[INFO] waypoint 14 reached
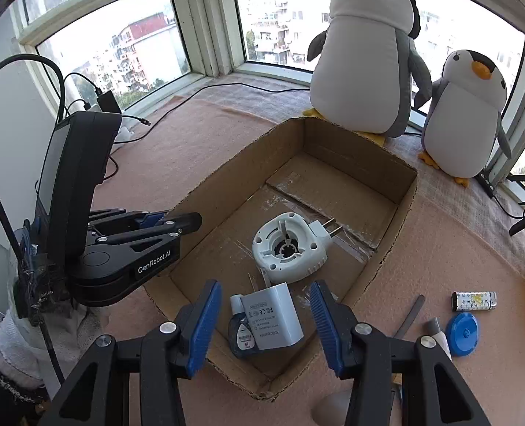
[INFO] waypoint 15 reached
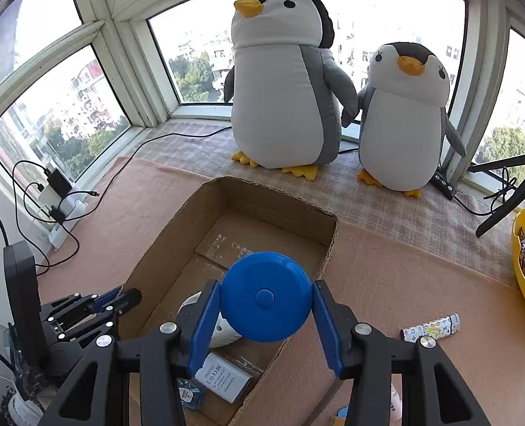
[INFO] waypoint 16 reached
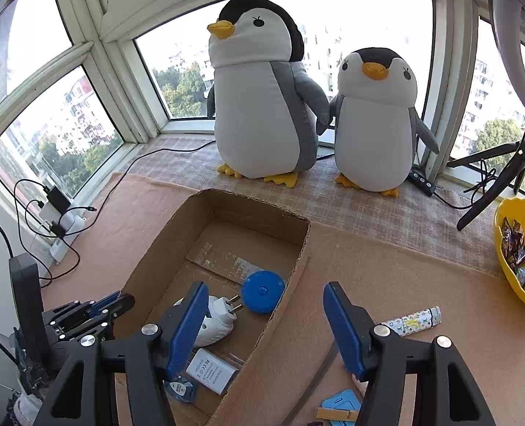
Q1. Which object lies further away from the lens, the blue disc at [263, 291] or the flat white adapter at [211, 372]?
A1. The blue disc.

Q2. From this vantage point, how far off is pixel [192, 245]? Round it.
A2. 31 cm.

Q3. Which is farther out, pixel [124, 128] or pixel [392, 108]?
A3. Pixel [124, 128].

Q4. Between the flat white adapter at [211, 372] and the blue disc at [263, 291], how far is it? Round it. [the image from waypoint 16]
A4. 11 cm.

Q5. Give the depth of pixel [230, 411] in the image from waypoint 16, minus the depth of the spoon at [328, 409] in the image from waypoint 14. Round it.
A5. 4 cm.

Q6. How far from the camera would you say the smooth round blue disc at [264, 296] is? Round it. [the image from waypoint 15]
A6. 11 cm.

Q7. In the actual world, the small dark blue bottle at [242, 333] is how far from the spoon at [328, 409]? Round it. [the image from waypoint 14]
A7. 11 cm.

